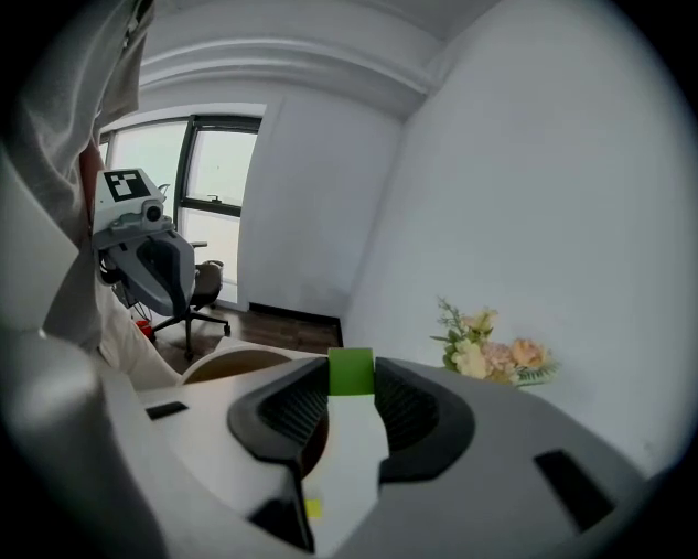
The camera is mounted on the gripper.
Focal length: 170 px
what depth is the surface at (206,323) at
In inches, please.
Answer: about 46.4 in
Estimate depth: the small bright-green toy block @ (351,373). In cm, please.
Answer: about 10.6 cm
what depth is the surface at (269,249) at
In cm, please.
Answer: about 129.7 cm
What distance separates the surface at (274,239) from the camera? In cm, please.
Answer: about 126.6 cm
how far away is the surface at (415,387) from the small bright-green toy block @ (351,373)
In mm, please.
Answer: about 49 mm
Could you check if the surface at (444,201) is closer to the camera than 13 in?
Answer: no
